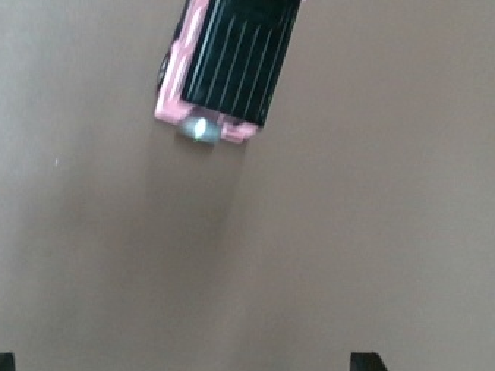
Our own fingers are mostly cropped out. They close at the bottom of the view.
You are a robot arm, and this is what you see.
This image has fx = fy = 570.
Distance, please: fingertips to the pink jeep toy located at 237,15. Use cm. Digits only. 15.9
